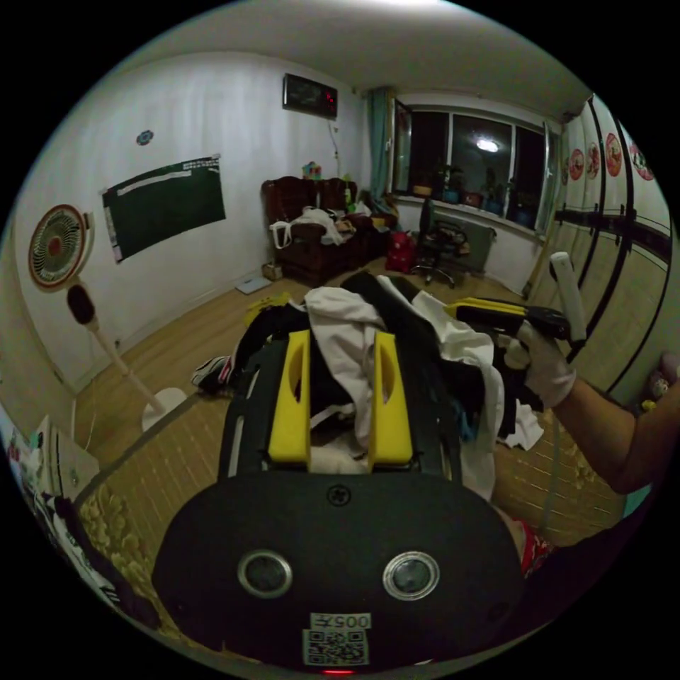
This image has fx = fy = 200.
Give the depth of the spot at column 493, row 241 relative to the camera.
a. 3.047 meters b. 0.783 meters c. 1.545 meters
a. 3.047 meters
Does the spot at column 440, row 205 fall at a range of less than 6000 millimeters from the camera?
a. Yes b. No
a. Yes
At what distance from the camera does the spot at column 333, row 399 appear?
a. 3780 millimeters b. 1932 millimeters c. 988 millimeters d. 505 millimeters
d. 505 millimeters
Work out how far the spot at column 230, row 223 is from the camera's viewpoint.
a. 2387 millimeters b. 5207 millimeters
a. 2387 millimeters
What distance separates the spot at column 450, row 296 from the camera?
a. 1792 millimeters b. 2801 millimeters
b. 2801 millimeters
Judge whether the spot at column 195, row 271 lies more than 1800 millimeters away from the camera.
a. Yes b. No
a. Yes
